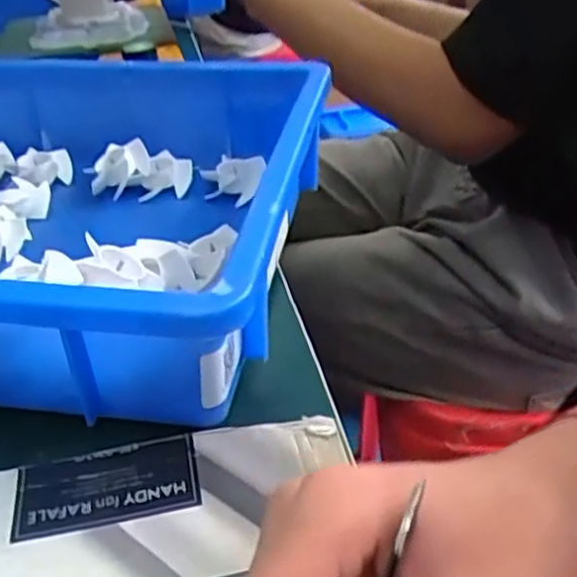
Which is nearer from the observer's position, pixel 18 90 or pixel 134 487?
pixel 134 487

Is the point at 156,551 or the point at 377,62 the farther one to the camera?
the point at 377,62

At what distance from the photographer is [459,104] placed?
0.59 meters

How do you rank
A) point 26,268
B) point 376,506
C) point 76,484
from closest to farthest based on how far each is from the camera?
1. point 376,506
2. point 76,484
3. point 26,268

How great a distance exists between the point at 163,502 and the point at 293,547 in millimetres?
120

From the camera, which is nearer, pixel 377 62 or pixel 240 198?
pixel 240 198

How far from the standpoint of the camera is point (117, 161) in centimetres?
48.2

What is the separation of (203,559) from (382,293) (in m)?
0.45

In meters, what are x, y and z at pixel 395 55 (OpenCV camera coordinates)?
(0.090, -0.196, 0.610)

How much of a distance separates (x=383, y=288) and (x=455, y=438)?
7.24 inches

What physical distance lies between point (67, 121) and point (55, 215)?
3.65 inches

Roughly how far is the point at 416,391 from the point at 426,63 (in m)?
0.33

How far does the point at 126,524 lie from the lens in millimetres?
278

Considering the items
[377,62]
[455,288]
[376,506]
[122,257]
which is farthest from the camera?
[455,288]

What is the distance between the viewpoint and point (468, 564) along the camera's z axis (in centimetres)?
17.8

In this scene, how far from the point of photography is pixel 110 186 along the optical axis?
491 mm

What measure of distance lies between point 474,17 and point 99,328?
1.399ft

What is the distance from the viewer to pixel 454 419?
29.57 inches

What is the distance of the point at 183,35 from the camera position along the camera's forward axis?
3.027 ft

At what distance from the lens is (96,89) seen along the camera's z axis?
51.2 cm

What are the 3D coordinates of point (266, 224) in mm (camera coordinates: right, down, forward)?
(-9, -27, 308)

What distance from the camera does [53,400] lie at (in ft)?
1.05

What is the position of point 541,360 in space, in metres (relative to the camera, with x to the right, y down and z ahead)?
(0.242, 0.069, 0.701)
